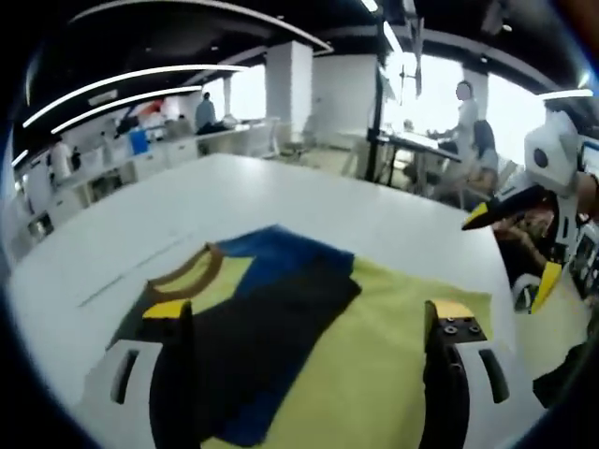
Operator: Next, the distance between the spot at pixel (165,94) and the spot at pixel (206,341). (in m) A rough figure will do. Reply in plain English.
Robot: Straight-line distance, the spot at pixel (165,94) to the spot at pixel (206,341): 6.91 meters.
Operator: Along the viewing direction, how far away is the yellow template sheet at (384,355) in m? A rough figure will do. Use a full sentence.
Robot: The distance from the camera to the yellow template sheet at (384,355) is 0.15 meters.
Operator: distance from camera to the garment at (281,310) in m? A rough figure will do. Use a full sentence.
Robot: The camera sees the garment at (281,310) at a depth of 0.20 meters.
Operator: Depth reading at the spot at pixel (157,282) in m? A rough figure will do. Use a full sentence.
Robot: From where the picture was taken, the spot at pixel (157,282) is about 0.21 meters away.
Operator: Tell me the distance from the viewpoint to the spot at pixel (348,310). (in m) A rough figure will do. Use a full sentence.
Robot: From the lens, the spot at pixel (348,310) is about 0.21 meters away.
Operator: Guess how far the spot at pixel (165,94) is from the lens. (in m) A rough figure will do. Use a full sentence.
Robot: The depth of the spot at pixel (165,94) is 3.98 meters.
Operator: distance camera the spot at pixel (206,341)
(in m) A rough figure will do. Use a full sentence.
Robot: The depth of the spot at pixel (206,341) is 0.16 meters.
